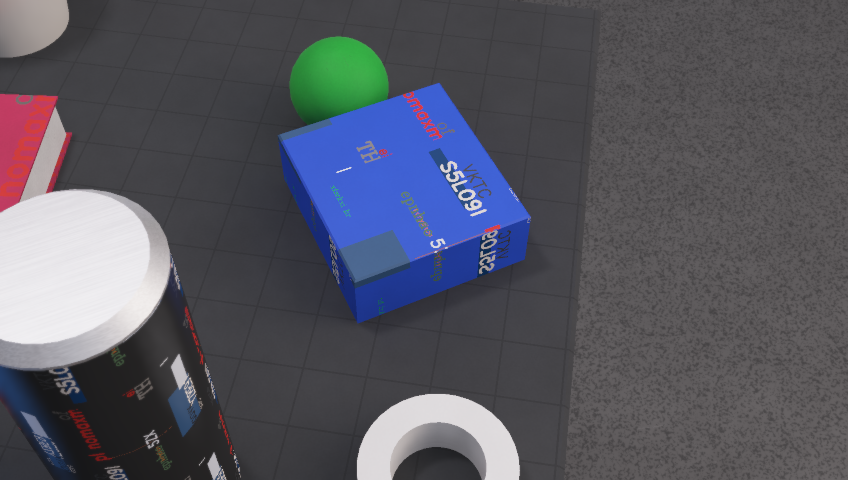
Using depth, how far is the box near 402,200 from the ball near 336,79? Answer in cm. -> 6.4 centimeters
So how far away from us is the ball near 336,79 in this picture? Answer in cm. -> 41.6 centimeters
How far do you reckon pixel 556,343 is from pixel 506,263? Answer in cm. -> 4.0 centimeters
